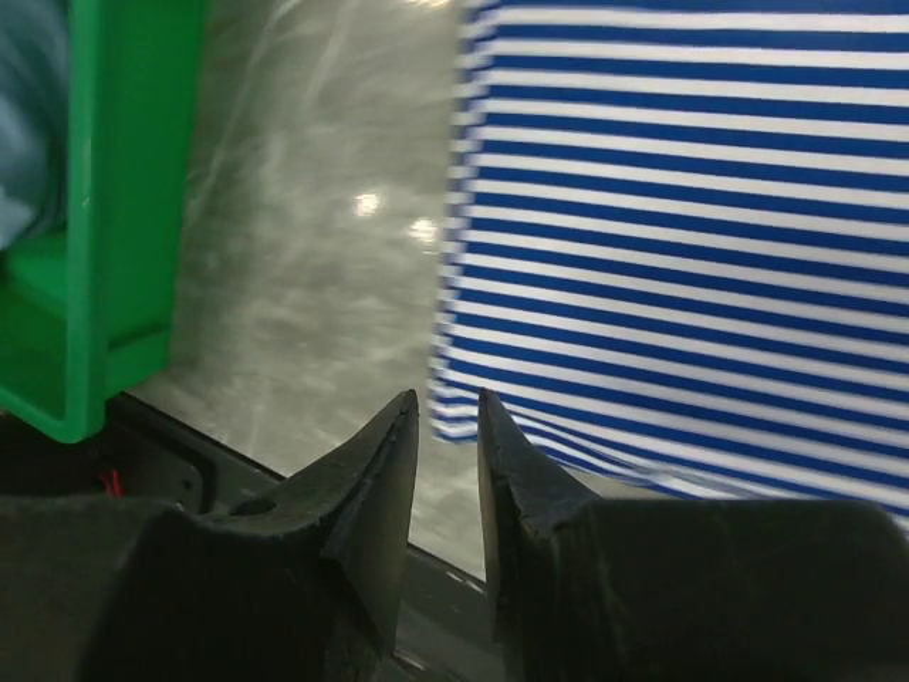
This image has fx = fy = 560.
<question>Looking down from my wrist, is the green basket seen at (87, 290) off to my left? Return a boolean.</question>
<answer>true</answer>
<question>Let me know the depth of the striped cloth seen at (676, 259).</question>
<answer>about 0.199 metres</answer>
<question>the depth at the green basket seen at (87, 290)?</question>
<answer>about 0.222 metres</answer>
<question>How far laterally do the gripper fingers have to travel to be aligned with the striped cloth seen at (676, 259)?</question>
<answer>right: 0.080 metres</answer>
